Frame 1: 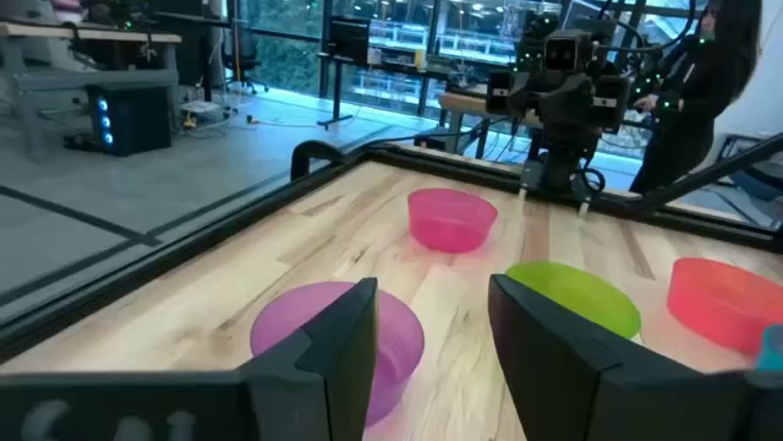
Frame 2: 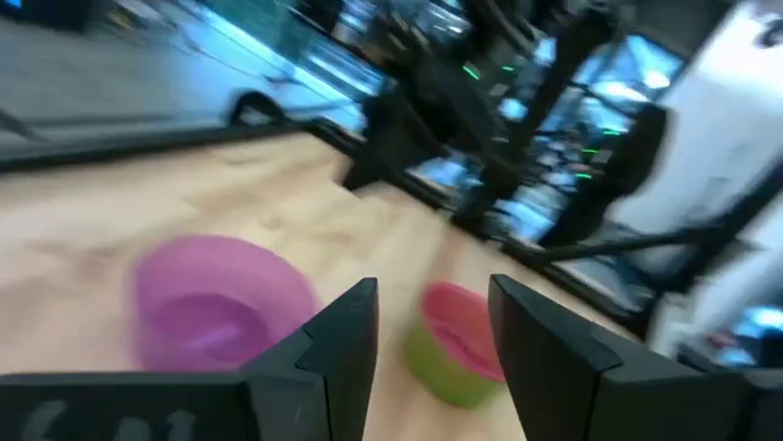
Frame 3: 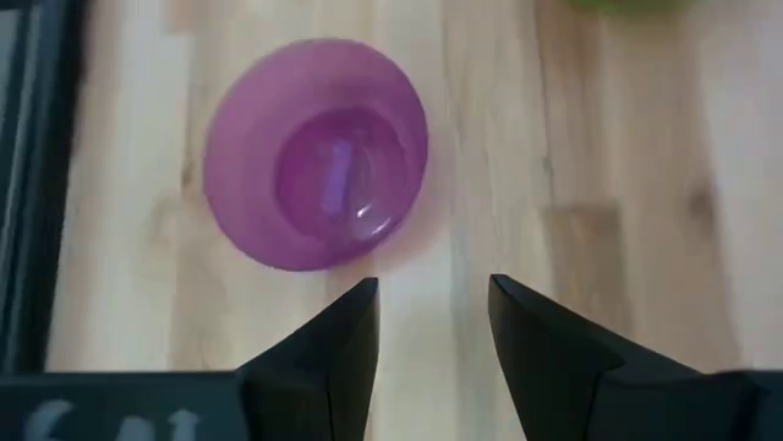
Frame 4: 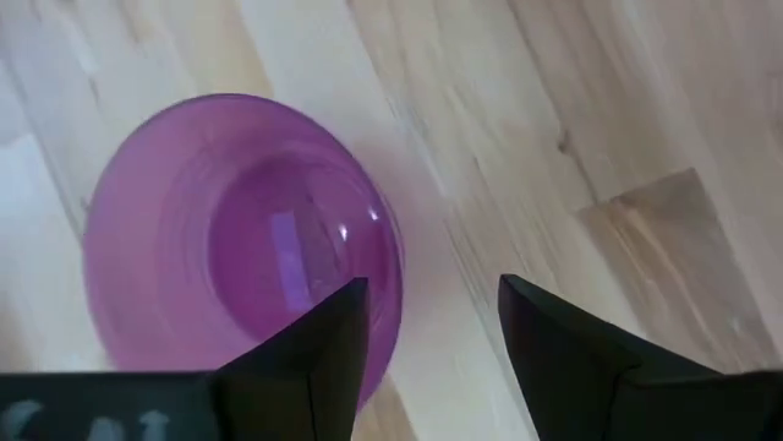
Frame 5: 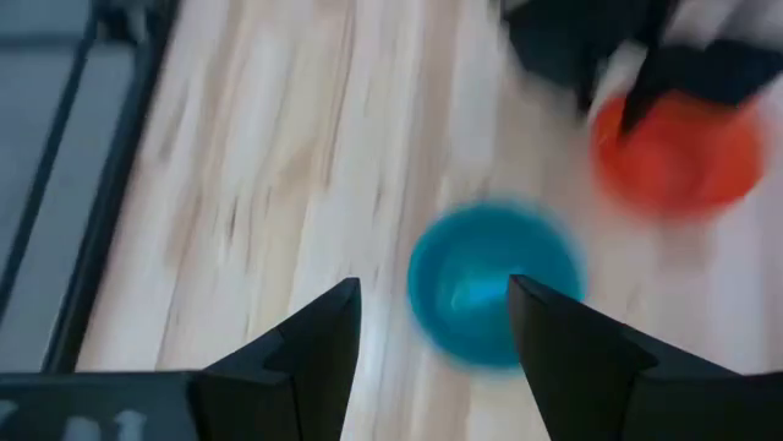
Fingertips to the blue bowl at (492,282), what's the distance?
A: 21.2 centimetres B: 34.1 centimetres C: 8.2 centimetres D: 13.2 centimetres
A
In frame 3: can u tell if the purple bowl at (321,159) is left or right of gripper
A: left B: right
A
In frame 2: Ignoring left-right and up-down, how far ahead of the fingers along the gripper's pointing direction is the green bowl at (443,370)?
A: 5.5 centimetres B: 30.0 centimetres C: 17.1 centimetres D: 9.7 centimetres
C
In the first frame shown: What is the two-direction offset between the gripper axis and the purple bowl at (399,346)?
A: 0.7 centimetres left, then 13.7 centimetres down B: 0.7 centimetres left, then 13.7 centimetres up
A
